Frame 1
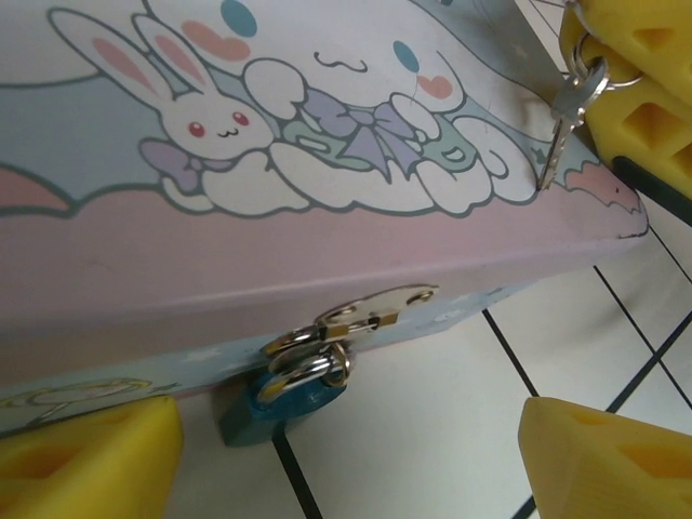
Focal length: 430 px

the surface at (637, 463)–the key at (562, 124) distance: 7cm.
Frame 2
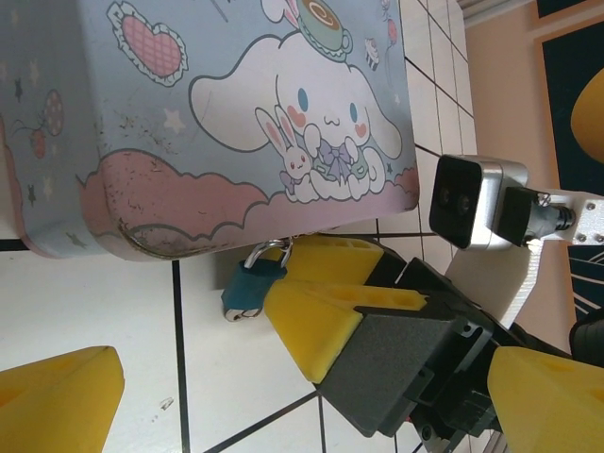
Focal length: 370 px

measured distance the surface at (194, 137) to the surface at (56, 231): 5cm.
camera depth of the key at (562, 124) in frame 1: 9cm.
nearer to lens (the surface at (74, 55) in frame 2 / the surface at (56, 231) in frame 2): The surface at (74, 55) in frame 2.
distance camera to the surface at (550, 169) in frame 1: 9cm.
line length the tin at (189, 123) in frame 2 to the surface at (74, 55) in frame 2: 3cm.
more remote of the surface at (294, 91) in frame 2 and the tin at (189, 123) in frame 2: The surface at (294, 91) in frame 2.
